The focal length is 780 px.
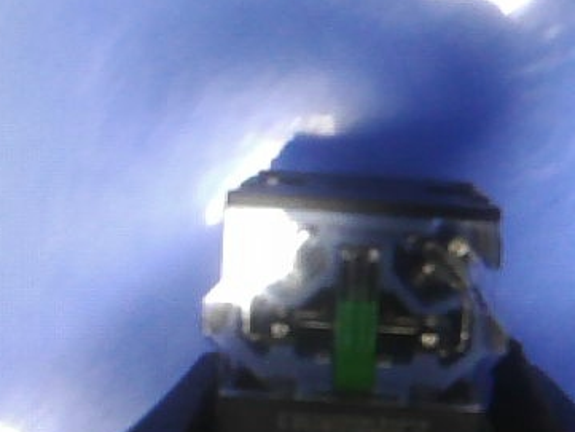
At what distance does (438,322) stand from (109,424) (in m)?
0.07

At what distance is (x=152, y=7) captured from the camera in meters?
0.12

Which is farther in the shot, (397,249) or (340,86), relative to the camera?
(340,86)

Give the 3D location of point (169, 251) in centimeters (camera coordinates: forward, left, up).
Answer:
(13.3, 1.9, -0.6)

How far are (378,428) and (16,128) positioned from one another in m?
0.08

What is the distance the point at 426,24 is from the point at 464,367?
5.3cm

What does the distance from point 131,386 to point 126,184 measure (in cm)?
3.6

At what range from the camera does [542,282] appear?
12.4 cm

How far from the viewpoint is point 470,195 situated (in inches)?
4.33

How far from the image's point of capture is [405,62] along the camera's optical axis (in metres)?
0.12

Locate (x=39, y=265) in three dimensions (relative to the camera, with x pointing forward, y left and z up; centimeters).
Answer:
(13.7, 4.1, -0.8)

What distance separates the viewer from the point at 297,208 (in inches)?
4.07

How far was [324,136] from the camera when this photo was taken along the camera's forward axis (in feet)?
0.41

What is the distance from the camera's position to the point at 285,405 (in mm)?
101

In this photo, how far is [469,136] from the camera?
0.12 m

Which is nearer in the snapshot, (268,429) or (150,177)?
(268,429)

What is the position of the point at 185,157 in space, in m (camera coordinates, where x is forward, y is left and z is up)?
(0.129, 0.016, 0.009)

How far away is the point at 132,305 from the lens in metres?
0.14

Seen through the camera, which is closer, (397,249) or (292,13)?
(397,249)

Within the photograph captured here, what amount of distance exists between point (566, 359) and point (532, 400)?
2.8 cm

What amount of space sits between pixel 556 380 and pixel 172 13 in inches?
3.39
